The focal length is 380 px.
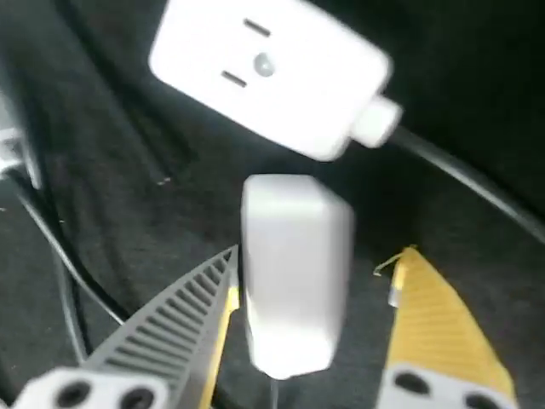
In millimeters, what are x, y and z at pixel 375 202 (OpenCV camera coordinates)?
(35, -1, 131)

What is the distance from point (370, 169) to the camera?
0.418 ft

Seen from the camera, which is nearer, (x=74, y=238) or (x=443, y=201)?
(x=443, y=201)

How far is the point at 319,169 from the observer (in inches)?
5.20

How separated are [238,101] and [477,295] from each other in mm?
100

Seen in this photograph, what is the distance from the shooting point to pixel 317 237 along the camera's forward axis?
0.370ft

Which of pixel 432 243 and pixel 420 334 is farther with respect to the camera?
pixel 432 243

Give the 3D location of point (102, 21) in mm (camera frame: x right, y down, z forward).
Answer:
(-59, -64, 134)

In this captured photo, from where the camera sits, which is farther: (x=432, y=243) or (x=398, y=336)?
(x=432, y=243)

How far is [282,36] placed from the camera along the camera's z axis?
3.82 inches

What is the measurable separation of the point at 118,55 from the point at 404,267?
0.122 m

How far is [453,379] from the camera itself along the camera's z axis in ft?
0.245

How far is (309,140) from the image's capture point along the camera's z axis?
0.346 feet

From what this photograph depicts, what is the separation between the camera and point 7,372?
0.226m

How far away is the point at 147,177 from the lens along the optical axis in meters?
0.152

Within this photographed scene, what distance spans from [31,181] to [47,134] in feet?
0.067

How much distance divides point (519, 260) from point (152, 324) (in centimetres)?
11.1
